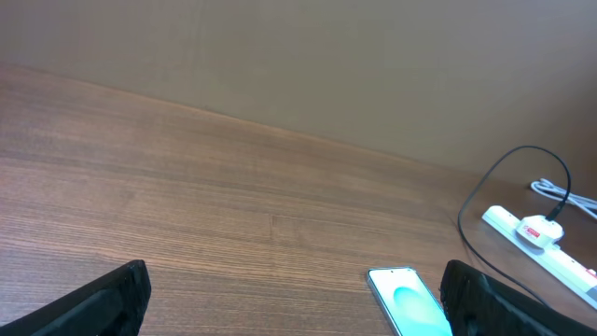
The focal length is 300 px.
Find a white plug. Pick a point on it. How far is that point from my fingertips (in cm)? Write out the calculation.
Where the fingertips would meet: pixel (295, 276), depth ≈ 9.5 cm
White plug: pixel (542, 231), depth ≈ 47.0 cm
Forward = object depth − fingertip depth = 47.0 − 9.5 = 37.5 cm
Right of the fingertips ≈ 38.4 cm
Down from the fingertips ≈ 6.5 cm
Distance = √(forward² + right² + down²) = √(37.5² + 38.4² + 6.5²) = 54.1 cm
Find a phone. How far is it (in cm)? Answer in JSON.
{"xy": [413, 311], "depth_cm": 31.2}
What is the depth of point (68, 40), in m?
0.497
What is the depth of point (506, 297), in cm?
6.8
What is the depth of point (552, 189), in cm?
79.9
